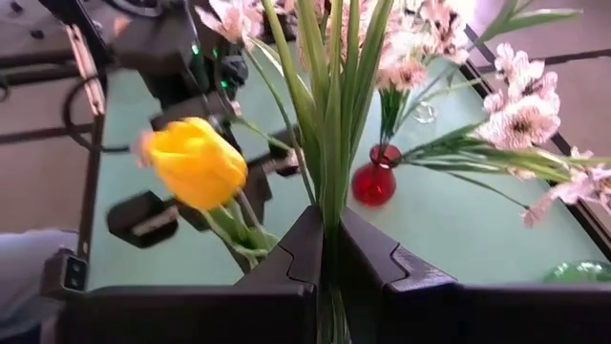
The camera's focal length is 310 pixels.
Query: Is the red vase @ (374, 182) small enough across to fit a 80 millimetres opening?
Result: Yep
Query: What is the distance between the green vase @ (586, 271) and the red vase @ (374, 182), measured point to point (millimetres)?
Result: 279 millimetres
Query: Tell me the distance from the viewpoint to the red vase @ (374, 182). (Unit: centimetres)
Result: 46.2 centimetres
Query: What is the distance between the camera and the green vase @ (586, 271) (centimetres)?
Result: 38.1 centimetres
